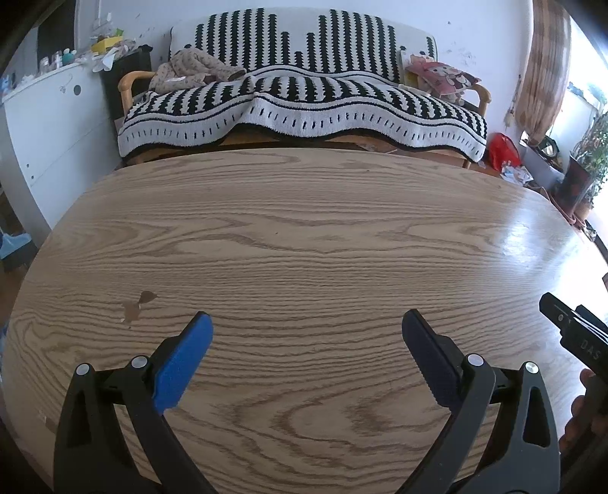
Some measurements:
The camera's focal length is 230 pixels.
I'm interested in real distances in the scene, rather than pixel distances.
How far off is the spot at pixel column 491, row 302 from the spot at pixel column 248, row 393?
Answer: Looks like 23.9 centimetres.
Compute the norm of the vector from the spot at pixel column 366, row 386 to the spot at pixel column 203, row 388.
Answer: Somewhere around 11.2 centimetres.
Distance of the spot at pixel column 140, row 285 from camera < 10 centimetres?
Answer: No
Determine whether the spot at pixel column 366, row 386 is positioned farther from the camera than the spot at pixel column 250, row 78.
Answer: No
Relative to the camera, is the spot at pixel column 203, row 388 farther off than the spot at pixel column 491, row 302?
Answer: No
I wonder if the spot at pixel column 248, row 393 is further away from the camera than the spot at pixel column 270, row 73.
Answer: No
